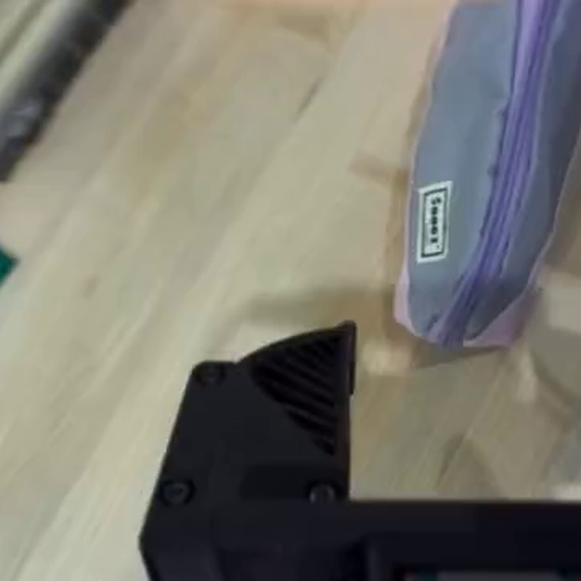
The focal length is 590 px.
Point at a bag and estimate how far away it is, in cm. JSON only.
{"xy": [512, 70], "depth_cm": 26.6}
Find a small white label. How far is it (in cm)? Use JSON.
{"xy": [433, 236], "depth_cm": 28.9}
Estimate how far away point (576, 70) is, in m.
0.285
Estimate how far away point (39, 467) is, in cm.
34.4
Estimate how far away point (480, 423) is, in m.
0.335
